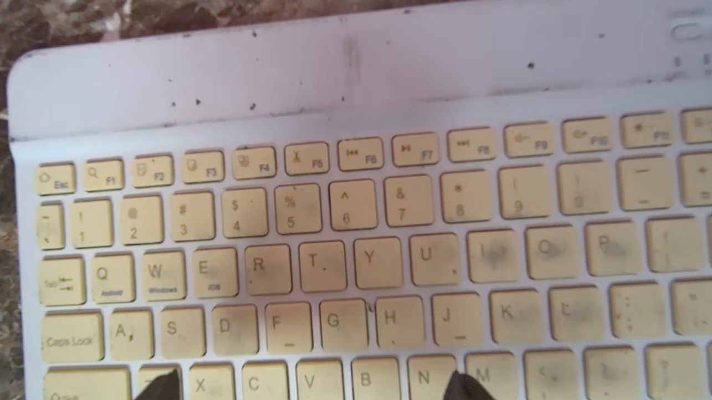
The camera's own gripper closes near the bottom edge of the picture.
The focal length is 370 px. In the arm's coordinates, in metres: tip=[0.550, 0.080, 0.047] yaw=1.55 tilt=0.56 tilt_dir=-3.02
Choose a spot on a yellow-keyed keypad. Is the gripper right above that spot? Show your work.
Yellow-keyed keypad: at (415, 251)
Going straight down, the gripper lands at: (317, 361)
Error right in the picture ≈ 0.029 m
Error up in the picture ≈ 0.032 m
Picture right, in the arm's axes = (cos(yaw), sin(yaw)) = (cos(1.55), sin(1.55)) = (0.021, 1.000)
Picture up, in the arm's axes = (-sin(yaw), cos(yaw)) = (-1.000, 0.021)
Move = error right * picture right + error up * picture up = 0.029 * (0.021, 1.000) + 0.032 * (-1.000, 0.021) = (-0.031, 0.030) m
Target = tip + move = (0.550, 0.080) + (-0.031, 0.030) = (0.519, 0.110) m
Distance to move = sqrt((-0.031)^2 + 0.030^2) = 0.043 m
Lined up (within 0.02 m)? 0.043 >= 0.02, so no
